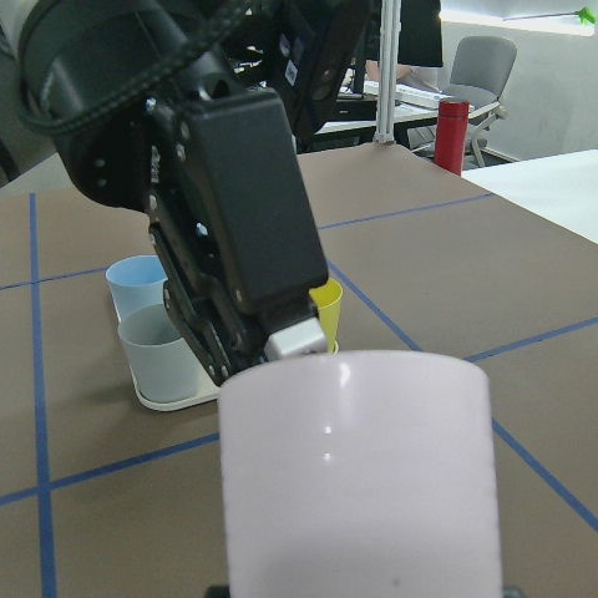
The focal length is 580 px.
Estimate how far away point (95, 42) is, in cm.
21.3
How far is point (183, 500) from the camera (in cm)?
47.9
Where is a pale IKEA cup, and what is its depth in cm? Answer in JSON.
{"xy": [356, 454], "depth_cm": 13.7}
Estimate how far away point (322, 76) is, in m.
0.270
